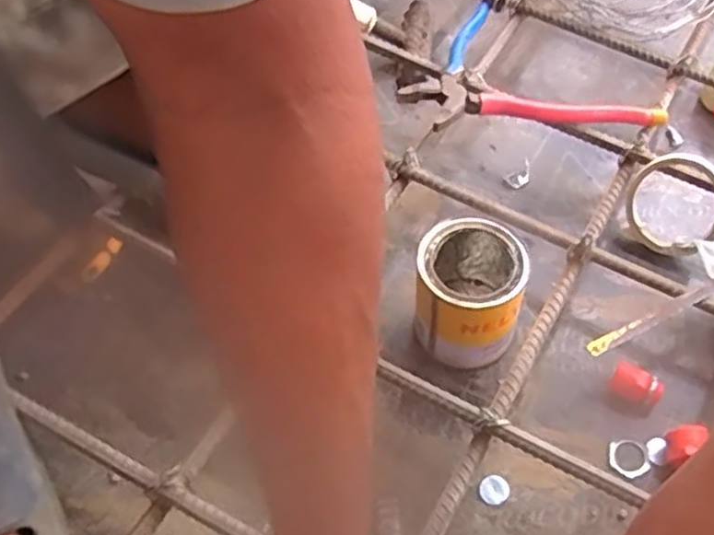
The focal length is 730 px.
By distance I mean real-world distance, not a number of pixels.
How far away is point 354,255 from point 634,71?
0.633 metres

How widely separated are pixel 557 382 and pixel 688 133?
13.40 inches

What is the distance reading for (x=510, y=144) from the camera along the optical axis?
0.726 metres

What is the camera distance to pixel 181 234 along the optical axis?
313 mm

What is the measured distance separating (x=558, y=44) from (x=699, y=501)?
729 mm

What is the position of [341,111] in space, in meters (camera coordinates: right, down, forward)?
(-0.005, -0.057, 0.273)

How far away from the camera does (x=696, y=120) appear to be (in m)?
0.751

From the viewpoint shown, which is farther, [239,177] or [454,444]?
[454,444]

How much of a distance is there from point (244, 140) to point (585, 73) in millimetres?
670

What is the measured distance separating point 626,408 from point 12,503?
445mm

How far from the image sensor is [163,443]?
1.873ft

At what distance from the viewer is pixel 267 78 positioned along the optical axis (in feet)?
0.864

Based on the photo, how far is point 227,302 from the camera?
0.316 meters

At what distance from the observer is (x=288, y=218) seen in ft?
0.942

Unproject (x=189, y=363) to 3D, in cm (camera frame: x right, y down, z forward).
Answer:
(-13.1, 7.7, 60.7)

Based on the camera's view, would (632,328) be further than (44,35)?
Yes

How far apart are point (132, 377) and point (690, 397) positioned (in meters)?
0.457

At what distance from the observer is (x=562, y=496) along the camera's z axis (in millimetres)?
525

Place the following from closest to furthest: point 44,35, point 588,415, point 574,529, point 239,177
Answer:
point 239,177
point 44,35
point 574,529
point 588,415

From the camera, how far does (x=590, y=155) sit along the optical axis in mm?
707

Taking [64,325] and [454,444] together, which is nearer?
[454,444]

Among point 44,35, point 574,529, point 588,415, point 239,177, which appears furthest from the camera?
point 588,415

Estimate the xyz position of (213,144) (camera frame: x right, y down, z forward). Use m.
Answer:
(-0.051, -0.045, 0.281)
